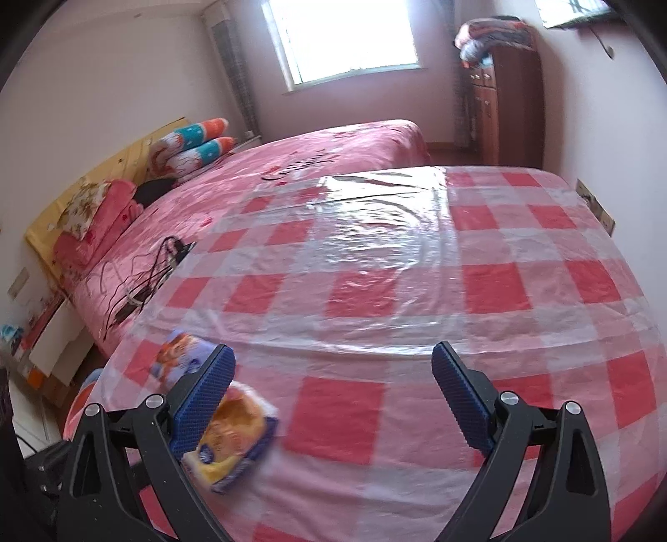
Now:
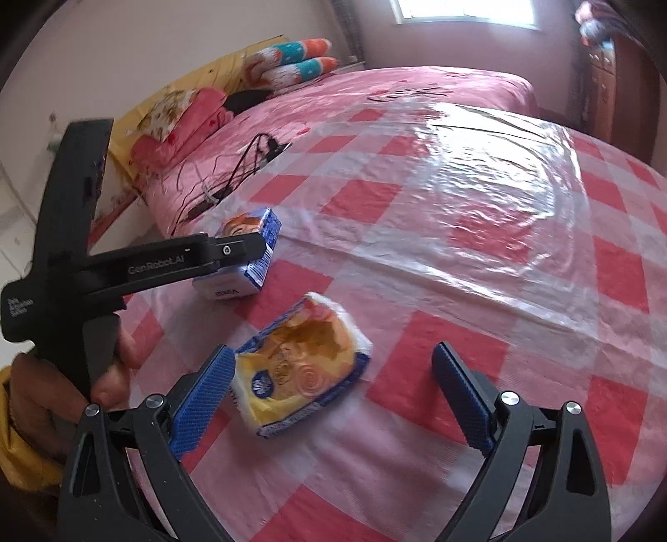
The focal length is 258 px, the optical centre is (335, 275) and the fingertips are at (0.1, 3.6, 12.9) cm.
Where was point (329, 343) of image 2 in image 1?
[244, 414]
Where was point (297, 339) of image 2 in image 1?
[222, 416]
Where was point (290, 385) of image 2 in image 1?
[225, 450]
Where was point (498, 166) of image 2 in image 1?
[367, 232]
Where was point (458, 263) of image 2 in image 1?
[334, 331]
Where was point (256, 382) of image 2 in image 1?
[201, 453]
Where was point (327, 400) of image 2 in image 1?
[254, 455]
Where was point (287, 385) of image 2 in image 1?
[223, 450]
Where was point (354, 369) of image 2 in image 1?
[267, 429]
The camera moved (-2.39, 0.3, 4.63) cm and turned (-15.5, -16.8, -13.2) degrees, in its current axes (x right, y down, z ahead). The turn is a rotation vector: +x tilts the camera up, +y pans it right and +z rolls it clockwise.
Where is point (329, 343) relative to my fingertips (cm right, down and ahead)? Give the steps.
Same point in image 1: (244, 414)
Lens distortion: too large to triangulate
Depth by eye ≈ 12.5 cm
Right of the camera = (x - centre x) × depth / focal length = (329 - 335) × 12.5 / 258 = -0.3 cm
Down from the camera = (y - centre y) × depth / focal length = (343 - 275) × 12.5 / 258 = 3.3 cm
From the fingertips = (right, down, depth) - fingertips = (-0.3, 3.3, 12.5) - (0.1, 3.6, 12.9) = (-0.4, -0.3, -0.4) cm
Would the fingertips close on that exact spot? yes
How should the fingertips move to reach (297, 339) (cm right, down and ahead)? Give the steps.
Same point in image 1: (222, 416)
Lens distortion: too large to triangulate
Depth by eye ≈ 13.3 cm
Right of the camera = (x - centre x) × depth / focal length = (297 - 335) × 13.3 / 258 = -2.0 cm
Down from the camera = (y - centre y) × depth / focal length = (339 - 275) × 13.3 / 258 = 3.3 cm
From the fingertips = (right, down, depth) - fingertips = (-2.0, 3.3, 13.3) - (0.1, 3.6, 12.9) = (-2.1, -0.3, 0.4) cm
Would the fingertips close on that exact spot? maybe
